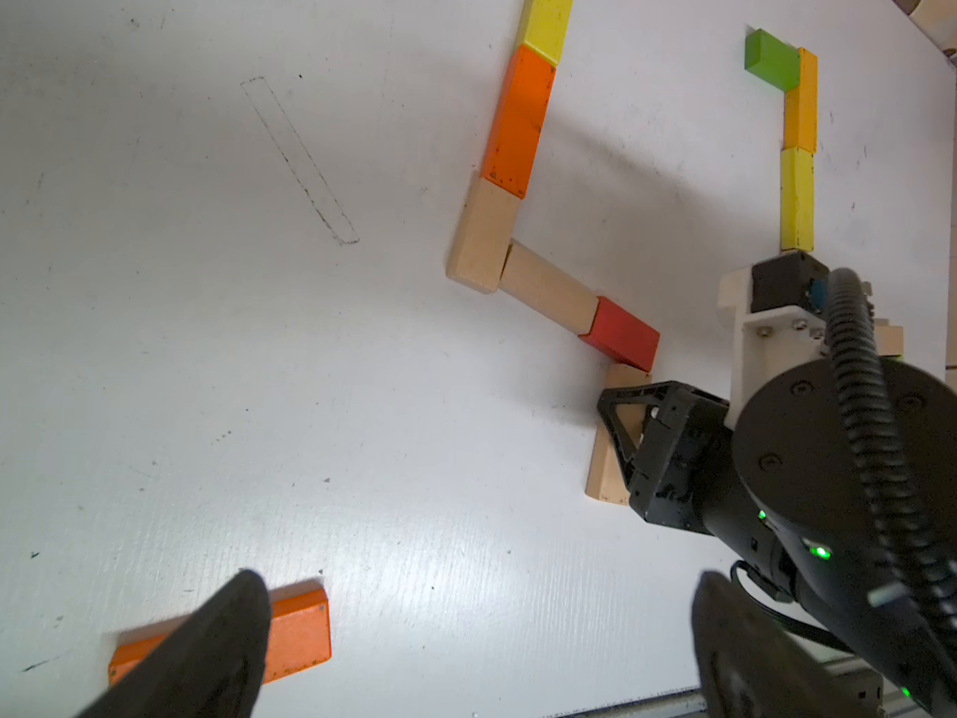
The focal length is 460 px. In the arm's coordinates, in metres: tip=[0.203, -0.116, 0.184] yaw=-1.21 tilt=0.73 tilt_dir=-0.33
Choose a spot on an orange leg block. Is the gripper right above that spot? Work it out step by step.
Orange leg block: at (518, 119)
Going straight down, the gripper lands at: (320, 459)
Gap right in the image ≈ 0.111 m
Gap up in the image ≈ 0.189 m
Image right, in the arm's axes = (cos(yaw), sin(yaw)) = (cos(-1.21), sin(-1.21)) = (0.353, -0.936)
Image up, in the arm's axes = (-sin(yaw), cos(yaw)) = (0.936, 0.353)
Move = gap right × image right + gap up × image up = 0.111 × (0.353, -0.936) + 0.189 × (0.936, 0.353) = (0.216, -0.037) m
New position = tip + move = (0.203, -0.116) + (0.216, -0.037) = (0.419, -0.153) m
Distance to move = √(0.216² + (-0.037)²) = 0.219 m
Lined up (within 0.02 m)? 0.219 ≥ 0.02, so no
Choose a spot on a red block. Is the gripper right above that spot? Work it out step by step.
Red block: at (620, 336)
Going straight down, the gripper lands at: (320, 459)
Gap right in the image ≈ 0.192 m
Gap up in the image ≈ 0.063 m
Image right, in the arm's axes = (cos(yaw), sin(yaw)) = (cos(-1.21), sin(-1.21)) = (0.353, -0.936)
Image up, in the arm's axes = (-sin(yaw), cos(yaw)) = (0.936, 0.353)
Move = gap right × image right + gap up × image up = 0.192 × (0.353, -0.936) + 0.063 × (0.936, 0.353) = (0.127, -0.157) m
New position = tip + move = (0.203, -0.116) + (0.127, -0.157) = (0.330, -0.273) m
Distance to move = √(0.127² + (-0.157)²) = 0.202 m
Lined up (within 0.02 m)? 0.202 ≥ 0.02, so no
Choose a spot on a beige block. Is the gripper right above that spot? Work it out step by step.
Beige block: at (532, 281)
Going straight down, the gripper lands at: (320, 459)
Gap right in the image ≈ 0.121 m
Gap up in the image ≈ 0.094 m
Image right, in the arm's axes = (cos(yaw), sin(yaw)) = (cos(-1.21), sin(-1.21)) = (0.353, -0.936)
Image up, in the arm's axes = (-sin(yaw), cos(yaw)) = (0.936, 0.353)
Move = gap right × image right + gap up × image up = 0.121 × (0.353, -0.936) + 0.094 × (0.936, 0.353) = (0.131, -0.080) m
New position = tip + move = (0.203, -0.116) + (0.131, -0.080) = (0.334, -0.196) m
Distance to move = √(0.131² + (-0.080)²) = 0.153 m
Lined up (within 0.02 m)? 0.153 ≥ 0.02, so no
